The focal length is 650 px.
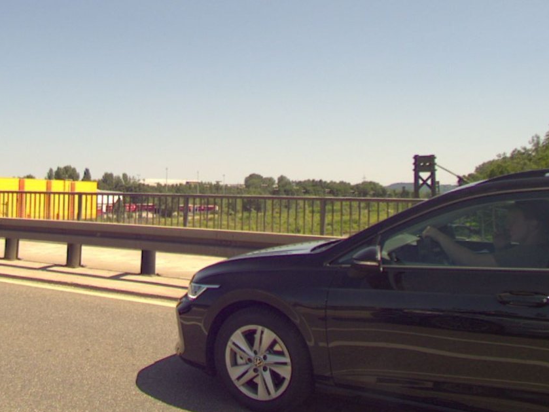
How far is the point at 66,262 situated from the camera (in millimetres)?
9503

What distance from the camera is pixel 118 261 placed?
9896mm

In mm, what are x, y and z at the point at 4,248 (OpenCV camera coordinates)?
(-4945, 800, 11375)

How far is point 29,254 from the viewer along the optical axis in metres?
10.6

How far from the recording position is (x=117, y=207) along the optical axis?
38.7ft

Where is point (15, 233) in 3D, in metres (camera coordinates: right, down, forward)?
(-3.80, 0.42, 9.14)

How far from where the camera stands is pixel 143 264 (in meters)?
9.65

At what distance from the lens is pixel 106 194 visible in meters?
12.1

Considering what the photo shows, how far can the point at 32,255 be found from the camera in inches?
408

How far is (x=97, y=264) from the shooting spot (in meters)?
9.44

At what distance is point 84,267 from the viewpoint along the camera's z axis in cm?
904
